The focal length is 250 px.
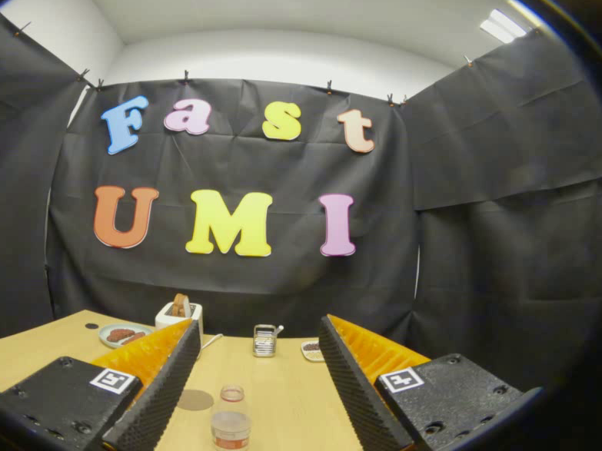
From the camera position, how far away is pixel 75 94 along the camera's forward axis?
827 mm

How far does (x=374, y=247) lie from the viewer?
1.094 m

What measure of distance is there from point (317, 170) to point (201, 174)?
0.525 meters

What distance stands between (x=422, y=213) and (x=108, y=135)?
1679mm

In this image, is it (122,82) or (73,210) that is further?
(122,82)

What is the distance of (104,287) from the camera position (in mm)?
819

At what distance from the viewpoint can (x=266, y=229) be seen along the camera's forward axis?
102.2cm

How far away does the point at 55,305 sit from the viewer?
733 mm

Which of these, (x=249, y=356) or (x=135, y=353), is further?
(x=249, y=356)

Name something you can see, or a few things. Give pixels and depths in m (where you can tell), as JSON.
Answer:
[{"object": "wooden table", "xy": [291, 411]}, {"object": "small clear bottle", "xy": [231, 432]}, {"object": "small clear cup", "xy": [232, 394]}, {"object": "little dish", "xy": [312, 350], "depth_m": 0.717}, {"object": "small metal rack", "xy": [264, 339], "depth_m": 0.691}, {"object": "round brown coaster", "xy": [195, 399], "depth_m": 0.374}]

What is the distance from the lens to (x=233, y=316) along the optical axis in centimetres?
91.6

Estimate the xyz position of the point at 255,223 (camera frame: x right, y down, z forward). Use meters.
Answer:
(-0.184, -0.011, 1.020)

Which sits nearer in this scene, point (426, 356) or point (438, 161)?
point (426, 356)

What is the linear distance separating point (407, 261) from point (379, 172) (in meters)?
0.501

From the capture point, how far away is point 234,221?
3.297 ft

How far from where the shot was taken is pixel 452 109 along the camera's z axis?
0.966 meters

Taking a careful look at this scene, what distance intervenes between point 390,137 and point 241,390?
1405mm

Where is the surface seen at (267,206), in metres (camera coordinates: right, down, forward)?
(-0.140, -0.092, 1.047)
